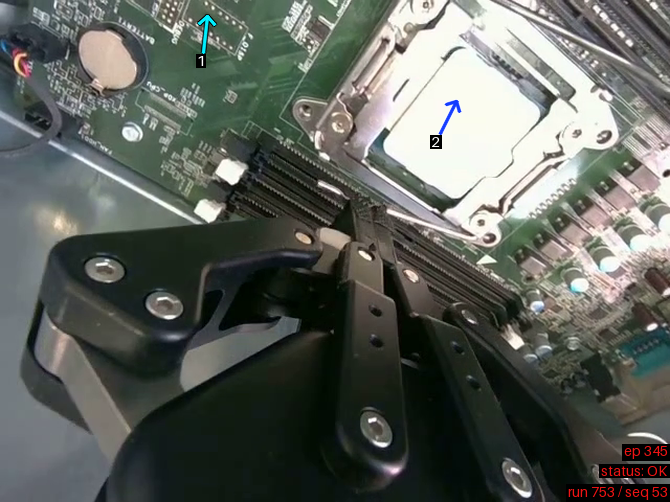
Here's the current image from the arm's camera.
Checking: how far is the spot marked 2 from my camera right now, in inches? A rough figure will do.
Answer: 5in
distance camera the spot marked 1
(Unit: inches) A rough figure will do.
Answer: 5in
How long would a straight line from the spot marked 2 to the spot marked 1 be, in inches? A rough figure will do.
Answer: 3in
